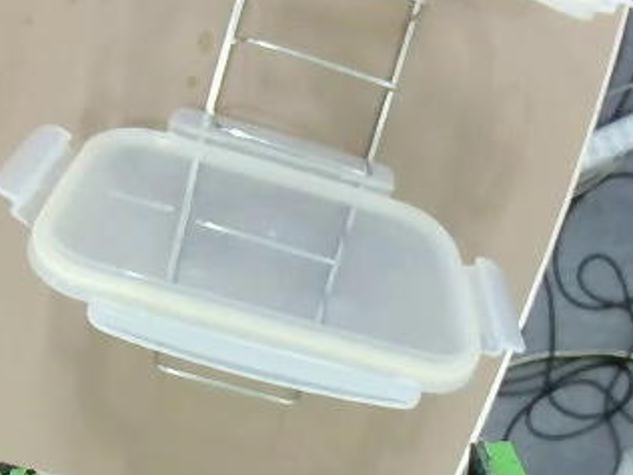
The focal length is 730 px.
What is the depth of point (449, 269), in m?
0.328
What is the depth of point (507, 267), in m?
0.415
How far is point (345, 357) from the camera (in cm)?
26.0
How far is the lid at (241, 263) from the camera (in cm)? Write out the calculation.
Physical size ≈ 20.9 cm
Edges: (42, 206), (519, 342)
Size in the image = sqrt((519 - 42)^2 + (342 - 206)^2) = 496 px
Depth = focal length * physical size / size in the image = 730 * 20.9 / 496 = 30.8 cm
